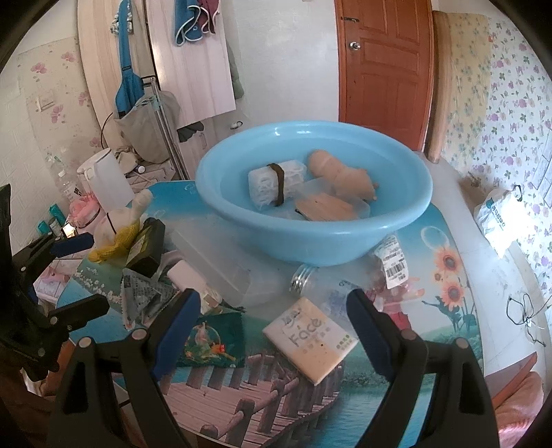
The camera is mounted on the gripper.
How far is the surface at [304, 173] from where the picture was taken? approx. 28.1 centimetres
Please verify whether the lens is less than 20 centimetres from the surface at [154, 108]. no
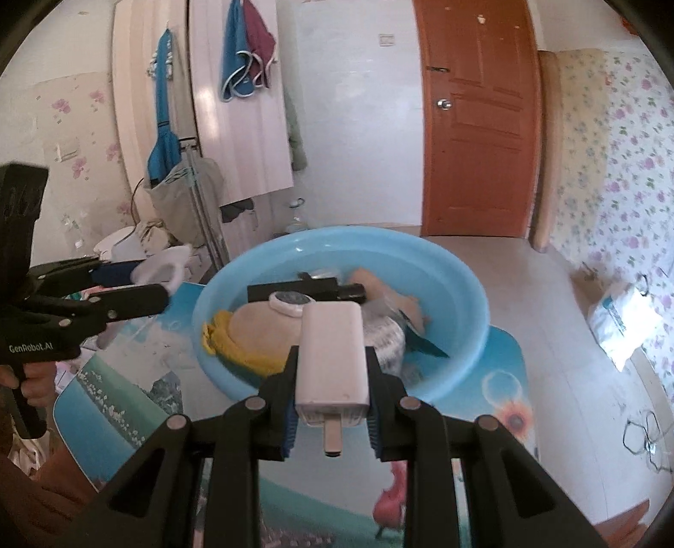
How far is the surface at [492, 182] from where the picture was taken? approx. 144.2 centimetres
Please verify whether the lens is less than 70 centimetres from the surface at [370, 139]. no
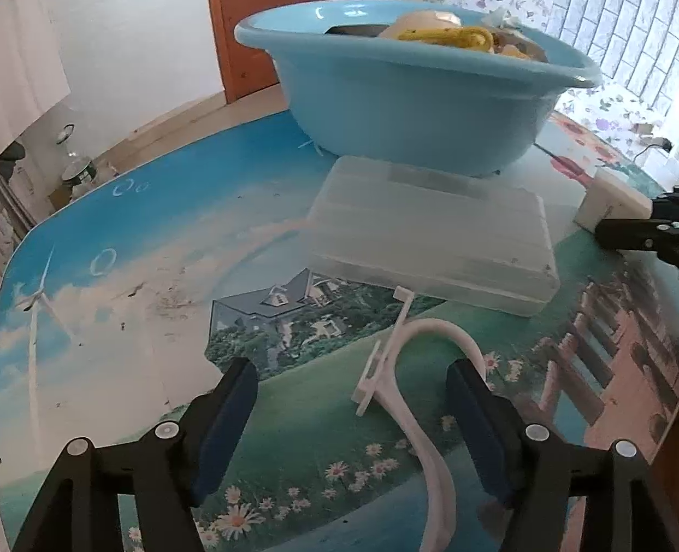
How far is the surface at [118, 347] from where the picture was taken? approx. 13.5 centimetres
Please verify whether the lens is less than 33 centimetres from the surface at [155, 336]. yes
